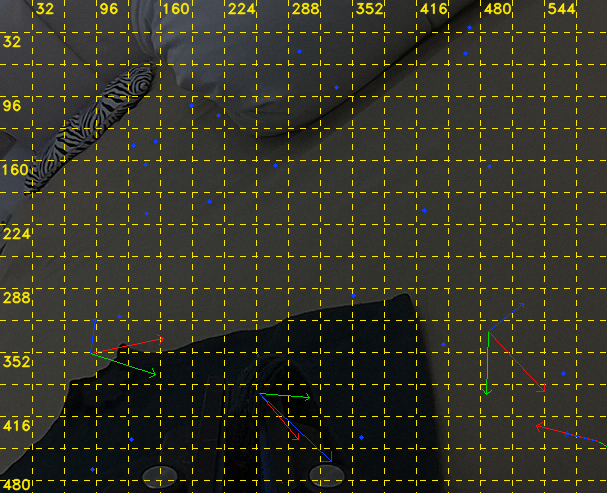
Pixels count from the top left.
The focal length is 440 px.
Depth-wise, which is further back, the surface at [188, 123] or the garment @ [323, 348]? The surface at [188, 123] is further.
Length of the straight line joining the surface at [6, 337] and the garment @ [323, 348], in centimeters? roughly 64.7cm
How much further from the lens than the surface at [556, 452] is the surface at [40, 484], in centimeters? Depth difference is 16.0cm.
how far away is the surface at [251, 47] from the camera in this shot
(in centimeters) The camera is 36.3cm from the surface at [251, 47].
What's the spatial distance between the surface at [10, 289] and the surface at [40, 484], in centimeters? Somewhere around 62.8cm.
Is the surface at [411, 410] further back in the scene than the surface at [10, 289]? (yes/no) No
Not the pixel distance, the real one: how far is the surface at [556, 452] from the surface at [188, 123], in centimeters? ~72.7cm
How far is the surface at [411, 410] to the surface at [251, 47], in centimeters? The distance is about 31.7cm.
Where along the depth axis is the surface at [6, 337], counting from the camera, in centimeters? The camera is 63.6cm from the surface at [6, 337].
